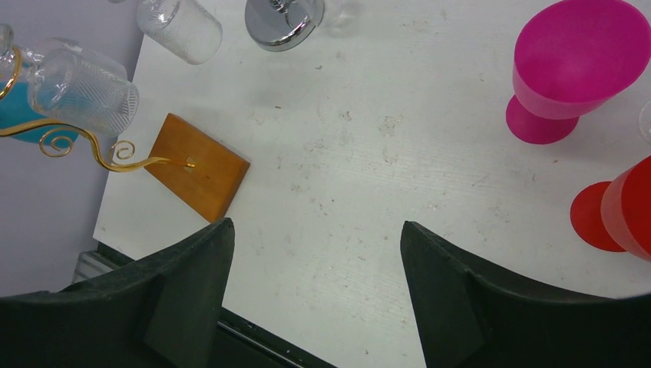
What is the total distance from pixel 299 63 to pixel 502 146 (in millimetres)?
328

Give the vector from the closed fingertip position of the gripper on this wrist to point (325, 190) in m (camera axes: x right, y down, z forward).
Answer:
(0.007, -0.008, 0.349)

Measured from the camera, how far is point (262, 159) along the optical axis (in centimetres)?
55.2

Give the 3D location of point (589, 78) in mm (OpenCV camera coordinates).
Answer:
(198, -78, 244)

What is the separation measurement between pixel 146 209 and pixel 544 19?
68.4 centimetres

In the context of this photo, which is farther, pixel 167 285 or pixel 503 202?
pixel 503 202

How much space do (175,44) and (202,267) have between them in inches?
14.18

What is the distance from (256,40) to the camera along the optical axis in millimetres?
564

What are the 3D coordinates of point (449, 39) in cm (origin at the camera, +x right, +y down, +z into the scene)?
(17.0, -19.4, 44.6)

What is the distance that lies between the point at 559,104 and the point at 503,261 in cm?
21.2

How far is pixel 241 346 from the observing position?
0.532 meters

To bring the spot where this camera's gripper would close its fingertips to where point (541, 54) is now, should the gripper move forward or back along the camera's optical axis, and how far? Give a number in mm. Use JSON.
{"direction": "forward", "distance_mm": 109}

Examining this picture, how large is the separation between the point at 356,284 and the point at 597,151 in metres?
0.328

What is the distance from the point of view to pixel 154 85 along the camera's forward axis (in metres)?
0.687

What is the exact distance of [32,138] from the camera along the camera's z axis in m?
0.396

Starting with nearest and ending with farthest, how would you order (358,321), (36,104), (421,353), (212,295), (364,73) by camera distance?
1. (212,295)
2. (36,104)
3. (421,353)
4. (358,321)
5. (364,73)

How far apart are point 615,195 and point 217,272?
277 millimetres

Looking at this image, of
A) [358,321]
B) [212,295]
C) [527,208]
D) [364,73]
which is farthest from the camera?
[364,73]

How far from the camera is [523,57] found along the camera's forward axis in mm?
260

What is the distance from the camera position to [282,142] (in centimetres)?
54.0

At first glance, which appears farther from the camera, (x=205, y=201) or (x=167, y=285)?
(x=205, y=201)

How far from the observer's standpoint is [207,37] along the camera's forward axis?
0.400 m

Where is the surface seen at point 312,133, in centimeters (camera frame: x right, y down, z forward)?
(-1.7, -7.7, 51.9)

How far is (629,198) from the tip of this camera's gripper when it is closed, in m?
0.222

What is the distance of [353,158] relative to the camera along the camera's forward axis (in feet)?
1.594

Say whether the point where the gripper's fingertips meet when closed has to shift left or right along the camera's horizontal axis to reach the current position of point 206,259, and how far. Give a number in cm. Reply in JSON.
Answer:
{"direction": "left", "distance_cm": 3.7}

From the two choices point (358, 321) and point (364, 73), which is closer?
point (358, 321)
